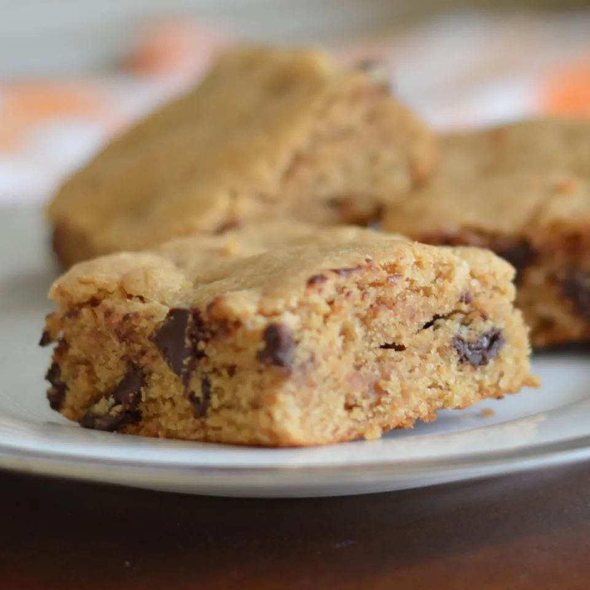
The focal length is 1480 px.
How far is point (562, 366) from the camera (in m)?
0.248
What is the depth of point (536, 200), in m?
0.266
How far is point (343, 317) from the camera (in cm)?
20.0
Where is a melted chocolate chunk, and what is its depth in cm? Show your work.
Position in the image: (181, 340)
Edge pixels: (182, 309), (184, 384)
Span in pixels = sqrt((184 - 182)**2 + (384 - 309)**2) = 75 px
Physical span ~ 1.0 cm
Depth = focal length * physical span / span in pixels = 1480 * 1.0 / 75 = 19.7 cm
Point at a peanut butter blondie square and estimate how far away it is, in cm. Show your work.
Position in the image: (284, 337)
Edge pixels: (41, 341), (524, 326)
Span in pixels = sqrt((524 - 41)**2 + (341 - 326)**2) = 483 px
Physical span ~ 6.7 cm
Depth = focal length * physical span / span in pixels = 1480 * 6.7 / 483 = 20.5 cm
